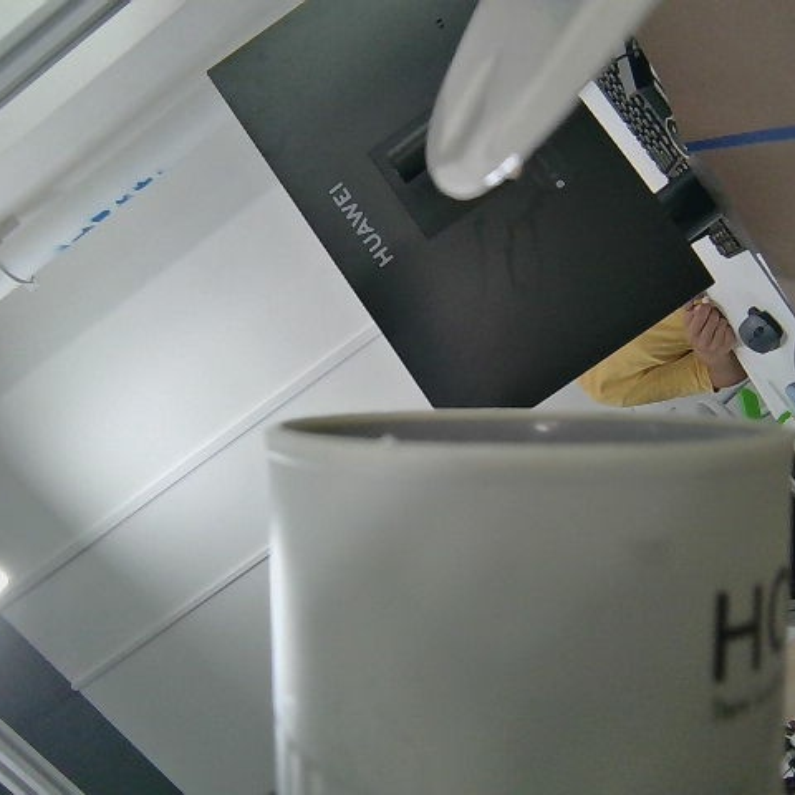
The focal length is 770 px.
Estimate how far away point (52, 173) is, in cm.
211.8
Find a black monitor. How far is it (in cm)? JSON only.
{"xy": [507, 290], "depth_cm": 80.1}
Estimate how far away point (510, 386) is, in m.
0.797
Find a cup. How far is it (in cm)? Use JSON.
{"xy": [529, 603], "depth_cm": 10.2}
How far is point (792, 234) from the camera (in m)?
0.634
